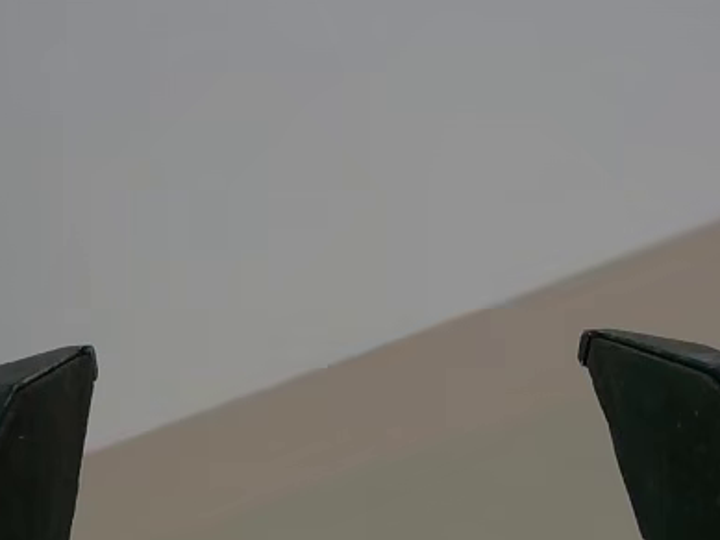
Of the spot at (354, 354) and the spot at (646, 317), the one nearer the lens is the spot at (646, 317).
The distance from the camera to the spot at (615, 391) is 10 cm.
In this image, the depth of the spot at (324, 169) is roughly 60 cm.
